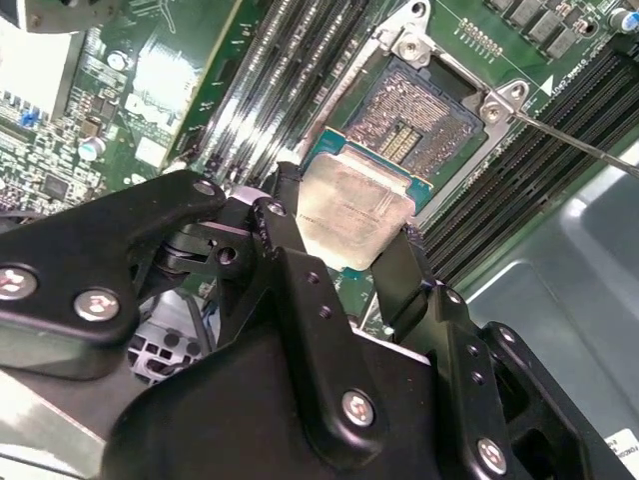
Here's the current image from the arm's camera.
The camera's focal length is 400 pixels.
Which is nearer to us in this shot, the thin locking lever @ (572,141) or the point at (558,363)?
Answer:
thin locking lever @ (572,141)
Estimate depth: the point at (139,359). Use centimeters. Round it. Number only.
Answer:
26
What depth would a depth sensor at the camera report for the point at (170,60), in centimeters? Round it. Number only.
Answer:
17
